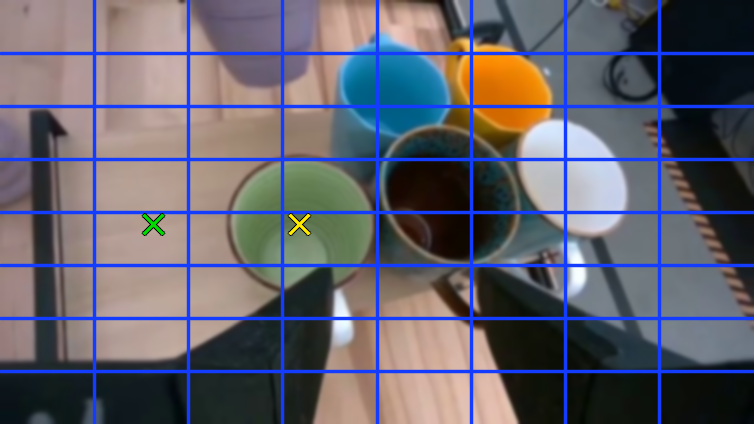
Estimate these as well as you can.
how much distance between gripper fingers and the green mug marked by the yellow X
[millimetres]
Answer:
161
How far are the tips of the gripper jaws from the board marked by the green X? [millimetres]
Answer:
271
